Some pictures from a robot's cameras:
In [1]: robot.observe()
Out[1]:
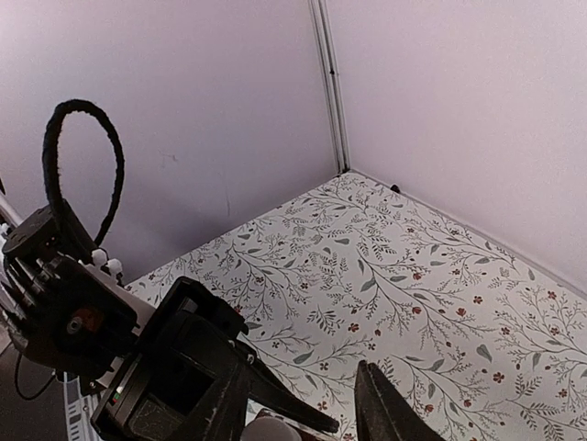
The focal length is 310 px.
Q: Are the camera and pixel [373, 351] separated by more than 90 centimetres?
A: no
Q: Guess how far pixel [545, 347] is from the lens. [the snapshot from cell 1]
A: I'd estimate 33.4 centimetres.
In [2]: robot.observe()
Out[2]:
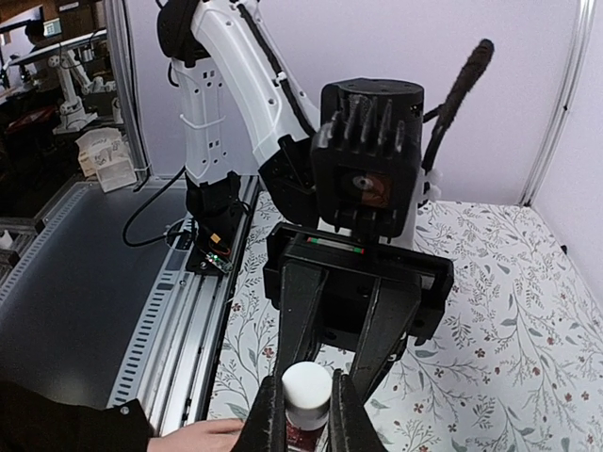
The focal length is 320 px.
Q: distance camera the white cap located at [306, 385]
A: Estimated at 8.3 centimetres.
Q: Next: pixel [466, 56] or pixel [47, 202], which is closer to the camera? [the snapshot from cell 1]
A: Pixel [466, 56] is the nearer one.
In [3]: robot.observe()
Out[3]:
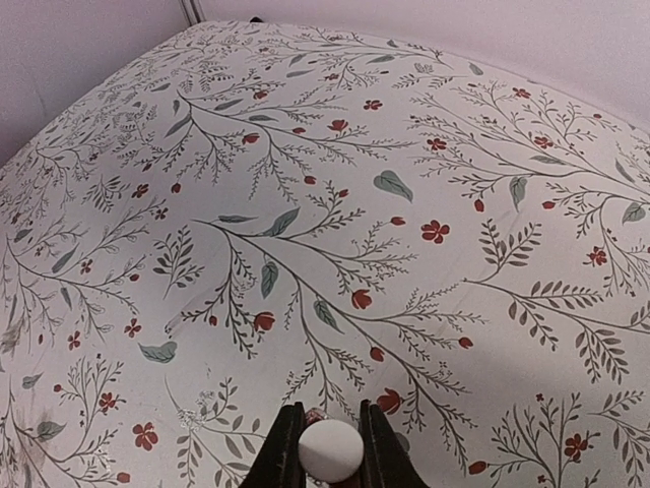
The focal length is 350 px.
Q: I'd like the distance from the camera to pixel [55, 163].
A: Estimated at 34.2 centimetres.
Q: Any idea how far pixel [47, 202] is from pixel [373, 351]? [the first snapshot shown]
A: About 68.9 centimetres, straight-line.
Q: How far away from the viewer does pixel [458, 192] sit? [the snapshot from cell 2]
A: Estimated at 76.3 centimetres.
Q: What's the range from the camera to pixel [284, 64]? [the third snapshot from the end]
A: About 70.1 centimetres from the camera.
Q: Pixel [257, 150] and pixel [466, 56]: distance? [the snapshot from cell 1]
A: They're about 52.0 centimetres apart.
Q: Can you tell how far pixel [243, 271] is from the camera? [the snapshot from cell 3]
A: Its depth is about 20.1 centimetres.
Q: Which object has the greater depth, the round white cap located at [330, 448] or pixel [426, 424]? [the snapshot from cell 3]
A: Pixel [426, 424] is farther.
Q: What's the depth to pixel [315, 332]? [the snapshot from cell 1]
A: Estimated at 46.8 centimetres.
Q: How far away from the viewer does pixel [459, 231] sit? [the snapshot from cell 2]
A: Depth: 62.1 centimetres.
